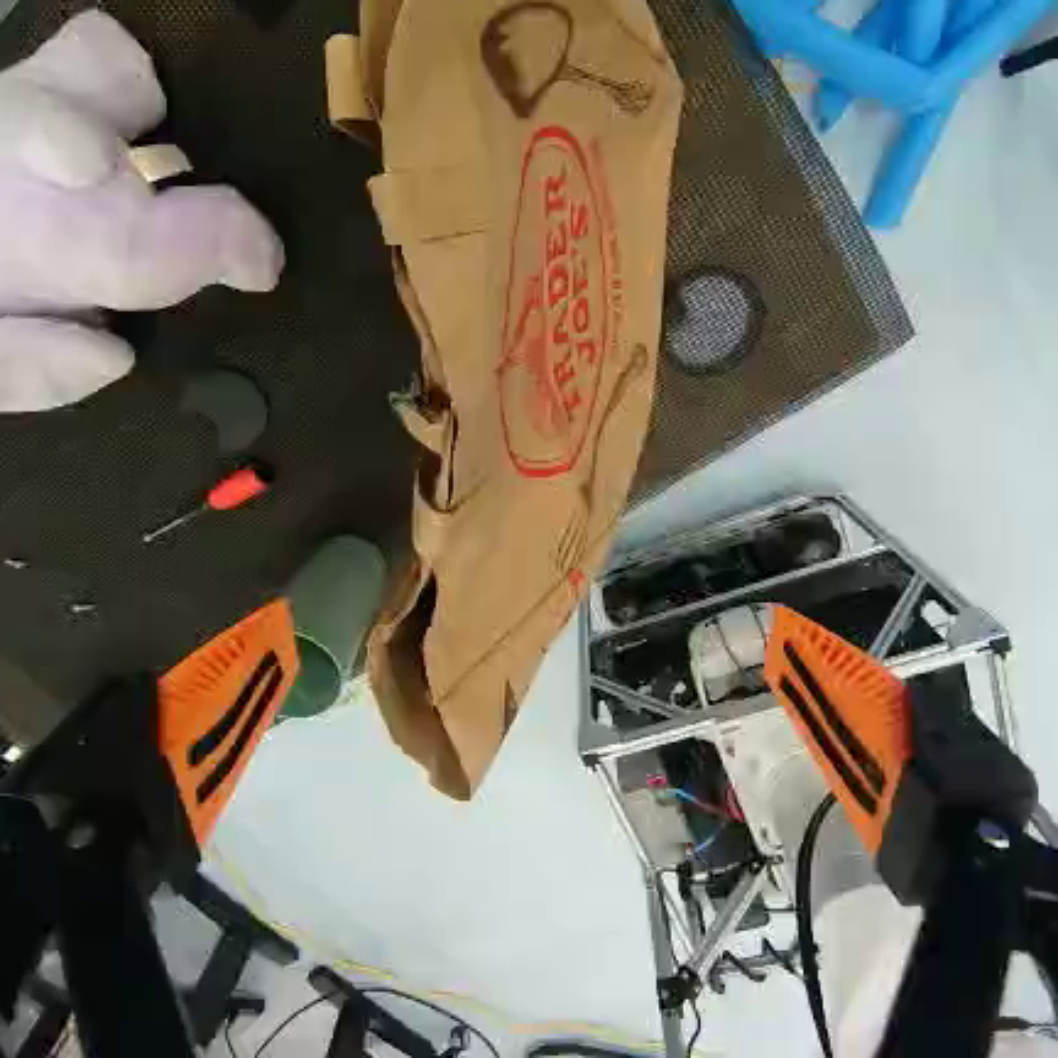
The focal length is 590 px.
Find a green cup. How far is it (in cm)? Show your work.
Location: (339, 586)
Edge pixels: (293, 717), (352, 538)
Size in the image = sqrt((352 - 293)^2 + (717 - 538)^2) = 188 px
Physical size: about 16.8 cm
Depth = focal length * physical size / size in the image = 590 * 16.8 / 188 = 52.7 cm
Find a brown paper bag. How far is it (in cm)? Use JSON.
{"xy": [513, 72], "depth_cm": 22.7}
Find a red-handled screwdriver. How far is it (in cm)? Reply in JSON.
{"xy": [246, 483], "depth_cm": 55.0}
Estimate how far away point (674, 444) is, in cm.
53.7
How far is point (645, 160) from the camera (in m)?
0.42
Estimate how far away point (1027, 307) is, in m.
1.05
